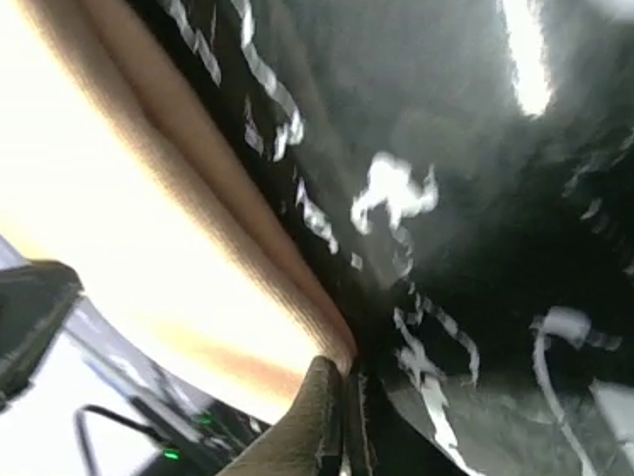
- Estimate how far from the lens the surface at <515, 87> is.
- 6.7 cm.
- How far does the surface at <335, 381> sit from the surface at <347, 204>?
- 3.8 cm.
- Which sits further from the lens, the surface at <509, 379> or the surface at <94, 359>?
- The surface at <94, 359>.
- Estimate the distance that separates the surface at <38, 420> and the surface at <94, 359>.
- 16.8 cm.
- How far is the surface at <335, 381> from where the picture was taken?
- 12.6 cm.
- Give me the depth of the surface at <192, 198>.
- 11.7 cm.
